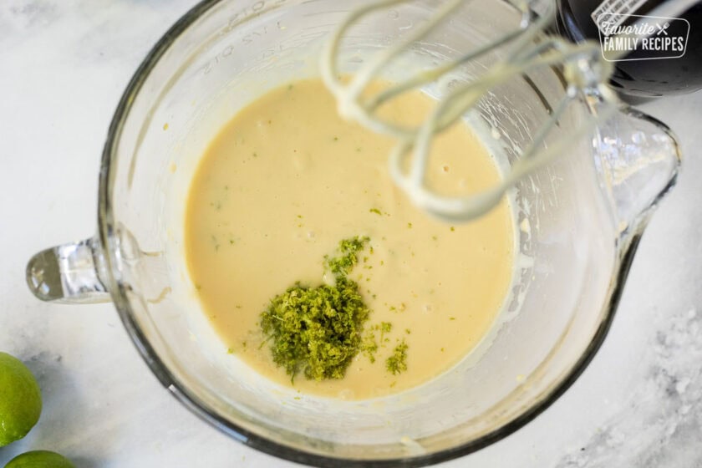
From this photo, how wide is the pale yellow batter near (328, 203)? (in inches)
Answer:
5.9 in
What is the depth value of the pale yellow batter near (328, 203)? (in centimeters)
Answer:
46.7 cm
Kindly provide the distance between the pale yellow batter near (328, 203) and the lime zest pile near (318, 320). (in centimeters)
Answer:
5.3 cm
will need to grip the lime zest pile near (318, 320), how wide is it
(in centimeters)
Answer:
4.2 cm
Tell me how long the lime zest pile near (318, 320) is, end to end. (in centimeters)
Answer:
6.8 cm
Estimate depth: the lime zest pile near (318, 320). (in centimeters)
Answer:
45.3 cm
